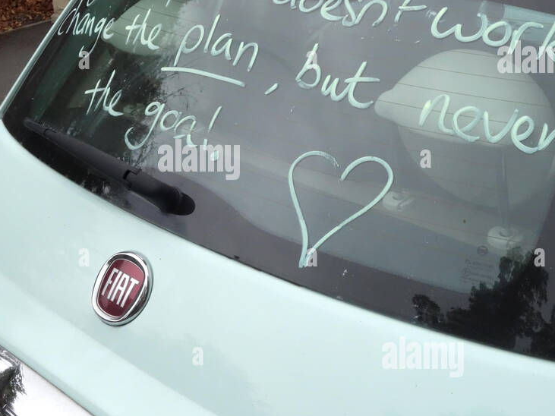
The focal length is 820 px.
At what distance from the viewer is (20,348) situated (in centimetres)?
154

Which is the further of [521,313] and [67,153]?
[67,153]

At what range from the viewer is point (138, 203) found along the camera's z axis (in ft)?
5.24

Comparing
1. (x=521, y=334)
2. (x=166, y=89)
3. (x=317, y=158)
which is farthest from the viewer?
(x=166, y=89)

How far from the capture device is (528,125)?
1.41m

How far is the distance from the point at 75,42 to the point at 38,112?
9.4 inches

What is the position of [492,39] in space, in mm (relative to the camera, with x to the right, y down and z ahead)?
(374, -295, 1479)

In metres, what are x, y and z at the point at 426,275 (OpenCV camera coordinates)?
(0.24, 0.11, 1.37)

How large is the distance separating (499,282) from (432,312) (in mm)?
114

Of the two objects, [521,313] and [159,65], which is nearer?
[521,313]

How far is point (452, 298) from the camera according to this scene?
1336mm

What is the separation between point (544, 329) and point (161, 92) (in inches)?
37.3

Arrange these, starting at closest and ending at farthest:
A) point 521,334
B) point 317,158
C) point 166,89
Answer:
point 521,334 → point 317,158 → point 166,89

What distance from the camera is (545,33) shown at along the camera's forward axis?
1.43m

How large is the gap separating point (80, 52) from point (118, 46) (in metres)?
0.13

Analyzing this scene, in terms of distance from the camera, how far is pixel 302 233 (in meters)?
1.46

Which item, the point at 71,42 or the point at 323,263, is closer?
the point at 323,263

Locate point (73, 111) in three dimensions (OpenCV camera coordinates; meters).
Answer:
(-0.48, -0.23, 1.91)

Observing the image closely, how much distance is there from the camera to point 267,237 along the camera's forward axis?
4.83 ft

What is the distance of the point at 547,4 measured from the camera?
143cm

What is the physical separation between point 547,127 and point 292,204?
0.44m

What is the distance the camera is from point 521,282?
1.31 metres

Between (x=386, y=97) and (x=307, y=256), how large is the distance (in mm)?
339
